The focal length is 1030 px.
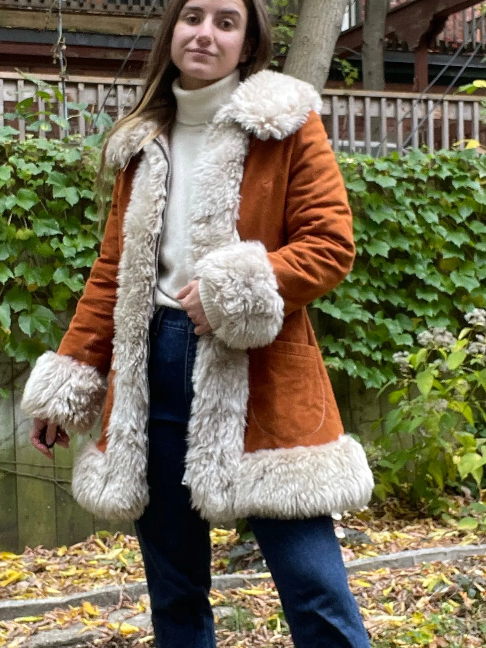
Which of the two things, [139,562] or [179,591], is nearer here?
[179,591]

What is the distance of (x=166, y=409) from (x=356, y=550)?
2183 millimetres

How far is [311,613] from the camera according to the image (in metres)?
1.95

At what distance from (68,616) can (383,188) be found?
8.01ft

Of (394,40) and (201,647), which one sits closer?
(201,647)

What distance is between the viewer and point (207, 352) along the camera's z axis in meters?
2.00

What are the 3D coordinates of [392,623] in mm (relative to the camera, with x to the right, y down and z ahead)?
(458, 918, 3239)

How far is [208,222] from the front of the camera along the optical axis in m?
2.03

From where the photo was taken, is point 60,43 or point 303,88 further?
point 60,43

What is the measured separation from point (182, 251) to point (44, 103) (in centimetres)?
353

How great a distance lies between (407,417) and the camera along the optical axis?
4.48 m

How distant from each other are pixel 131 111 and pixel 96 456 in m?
0.76

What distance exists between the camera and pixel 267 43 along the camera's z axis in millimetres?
2194

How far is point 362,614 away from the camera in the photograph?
338cm

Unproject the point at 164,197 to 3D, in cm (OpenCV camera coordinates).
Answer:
(-16, -26, 213)

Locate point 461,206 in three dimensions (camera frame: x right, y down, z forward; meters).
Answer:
(1.06, -0.57, 5.02)

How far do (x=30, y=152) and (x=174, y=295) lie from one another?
97.4 inches

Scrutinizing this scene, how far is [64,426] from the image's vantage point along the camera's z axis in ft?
7.33

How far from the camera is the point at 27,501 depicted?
4.45m

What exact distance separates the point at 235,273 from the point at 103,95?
209 inches

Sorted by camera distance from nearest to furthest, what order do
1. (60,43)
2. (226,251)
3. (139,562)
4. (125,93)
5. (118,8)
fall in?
(226,251) < (139,562) < (60,43) < (125,93) < (118,8)

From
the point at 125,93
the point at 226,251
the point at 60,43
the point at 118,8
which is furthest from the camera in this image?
the point at 118,8

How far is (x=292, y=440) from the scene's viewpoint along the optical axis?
2.00 metres
